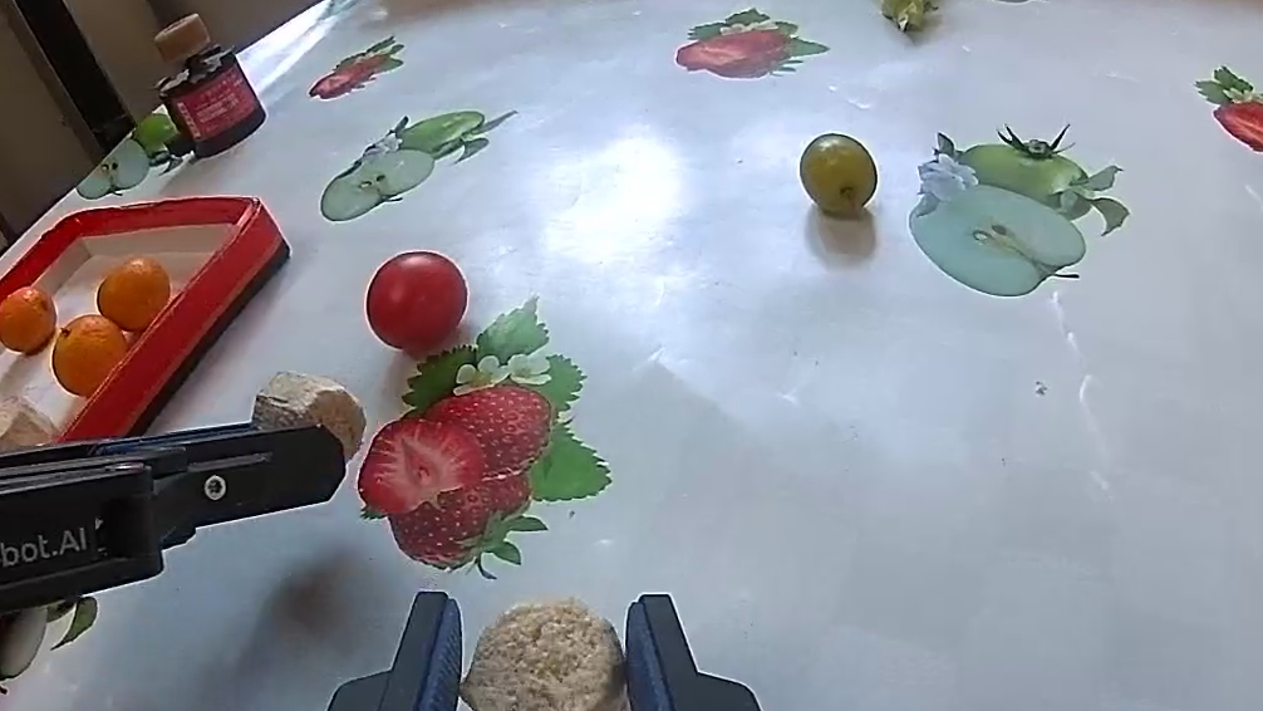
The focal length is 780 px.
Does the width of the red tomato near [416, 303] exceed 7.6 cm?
no
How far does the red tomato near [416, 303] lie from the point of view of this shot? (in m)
~0.234 m
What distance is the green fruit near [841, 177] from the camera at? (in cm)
~22.4 cm
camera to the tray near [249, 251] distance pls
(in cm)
~30.0 cm
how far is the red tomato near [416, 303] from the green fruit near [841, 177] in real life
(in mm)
~140 mm
